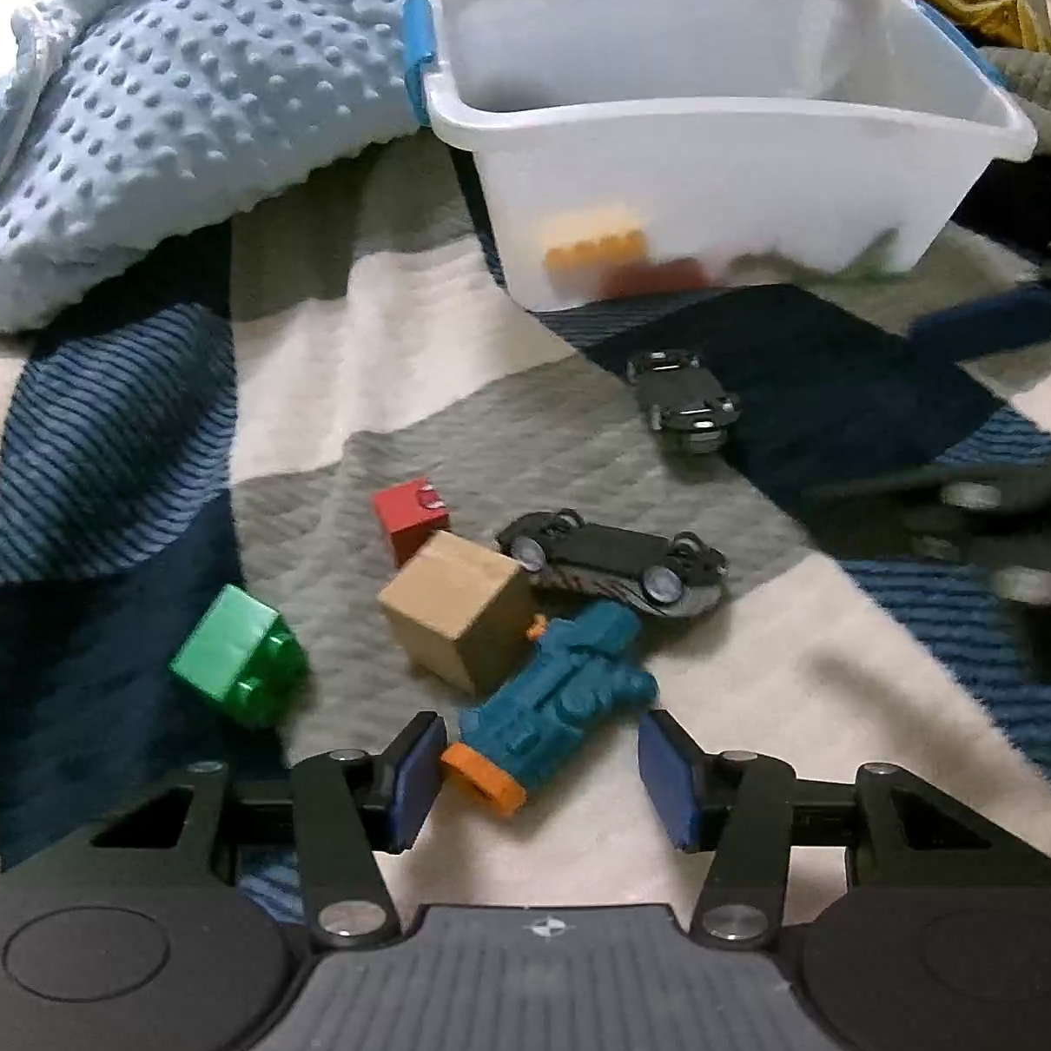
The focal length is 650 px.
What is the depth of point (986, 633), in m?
0.16
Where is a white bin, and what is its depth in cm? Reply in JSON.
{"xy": [715, 181], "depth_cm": 22.7}
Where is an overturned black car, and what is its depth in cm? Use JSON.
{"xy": [611, 561], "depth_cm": 17.3}
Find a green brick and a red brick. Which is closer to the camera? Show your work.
Green brick: pixel (238, 658), depth ≈ 15.8 cm
Red brick: pixel (411, 518), depth ≈ 19.9 cm
Depths: 15.8 < 19.9
Answer: green brick
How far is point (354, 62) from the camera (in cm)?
25.6
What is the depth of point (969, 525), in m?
0.10
